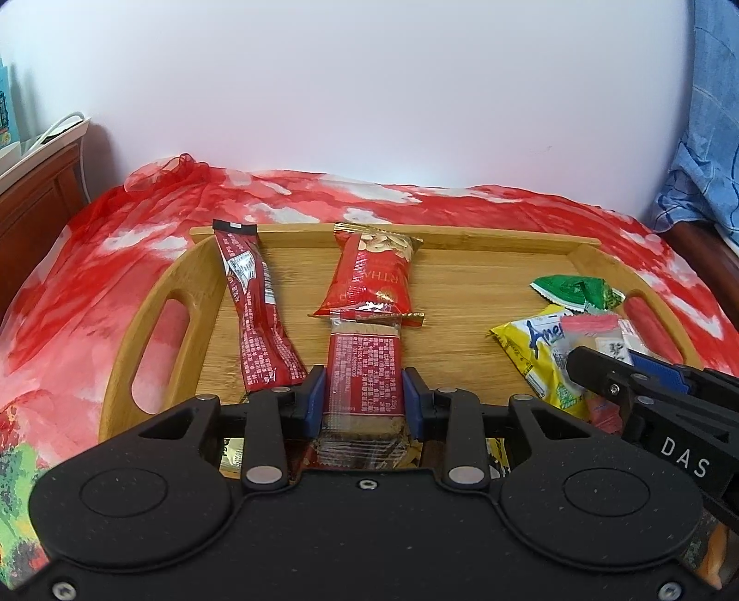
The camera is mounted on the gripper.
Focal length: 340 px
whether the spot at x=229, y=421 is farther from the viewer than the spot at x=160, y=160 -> Nope
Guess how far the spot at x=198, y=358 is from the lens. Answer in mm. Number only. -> 181
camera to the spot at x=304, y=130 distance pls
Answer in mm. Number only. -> 418
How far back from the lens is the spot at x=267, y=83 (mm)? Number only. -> 370
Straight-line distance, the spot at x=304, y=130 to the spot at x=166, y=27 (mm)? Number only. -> 257
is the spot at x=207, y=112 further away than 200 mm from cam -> Yep
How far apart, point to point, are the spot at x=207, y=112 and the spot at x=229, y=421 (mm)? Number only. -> 445
